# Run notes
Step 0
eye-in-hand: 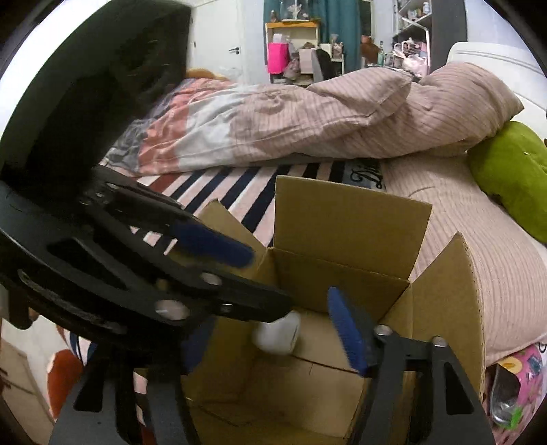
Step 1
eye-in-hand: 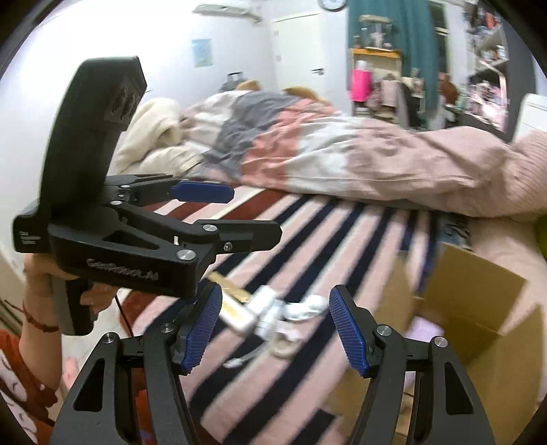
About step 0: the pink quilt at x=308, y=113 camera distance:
381 millimeters
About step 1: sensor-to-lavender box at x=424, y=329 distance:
172 millimeters
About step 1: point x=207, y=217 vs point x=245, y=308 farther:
Point x=207, y=217
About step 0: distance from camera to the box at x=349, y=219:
157 millimeters
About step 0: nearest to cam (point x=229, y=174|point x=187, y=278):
Point x=187, y=278
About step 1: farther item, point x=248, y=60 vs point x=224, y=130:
Point x=248, y=60
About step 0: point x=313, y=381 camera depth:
187 millimeters
